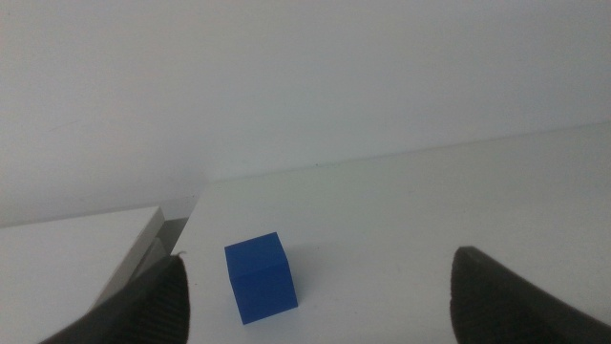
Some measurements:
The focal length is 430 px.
Could you work out the distance between the lighter ledge near x=77, y=253 and the surface at x=342, y=148? Answer: 37.6cm
Tell me the distance between the camera and the blue cube near x=260, y=278. Answer: 35.9cm
is the surface at x=499, y=117 further away than 30cm from cam
Yes or no? Answer: yes
In terms of distance to the camera, which is greater: the surface at x=344, y=300 or the lighter ledge near x=77, y=253? Answer: the lighter ledge near x=77, y=253
What is the depth value of the surface at x=572, y=24? Answer: 55.3cm
Between the surface at x=342, y=148 and the surface at x=94, y=287, what's closest to the camera? Answer: the surface at x=94, y=287
